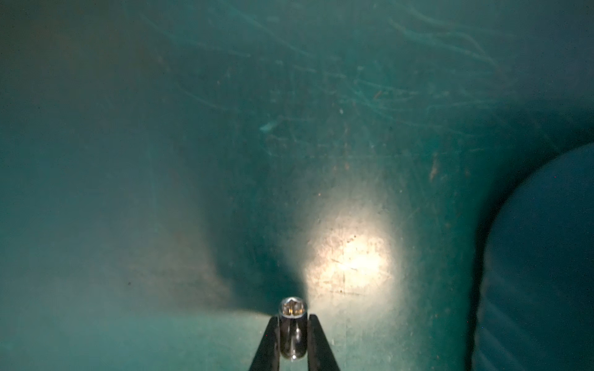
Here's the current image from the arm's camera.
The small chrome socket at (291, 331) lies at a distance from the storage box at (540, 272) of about 3.6 inches.
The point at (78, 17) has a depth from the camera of 2.3 inches.
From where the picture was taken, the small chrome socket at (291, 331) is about 3.5 inches away.
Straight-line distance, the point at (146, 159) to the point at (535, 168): 6.1 inches.
